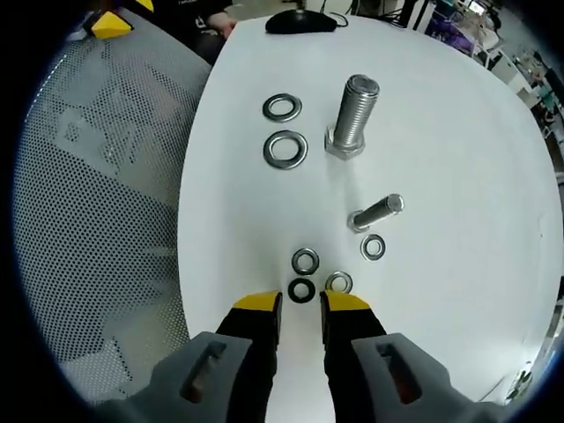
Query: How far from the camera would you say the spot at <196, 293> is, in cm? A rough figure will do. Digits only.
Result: 13
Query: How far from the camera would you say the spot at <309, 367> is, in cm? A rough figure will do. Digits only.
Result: 11
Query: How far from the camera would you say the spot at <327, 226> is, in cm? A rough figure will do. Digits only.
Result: 13
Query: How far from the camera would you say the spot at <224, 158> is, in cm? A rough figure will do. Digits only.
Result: 15
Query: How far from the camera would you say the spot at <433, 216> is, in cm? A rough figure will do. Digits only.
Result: 13
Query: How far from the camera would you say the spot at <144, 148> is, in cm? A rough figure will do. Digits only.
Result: 13
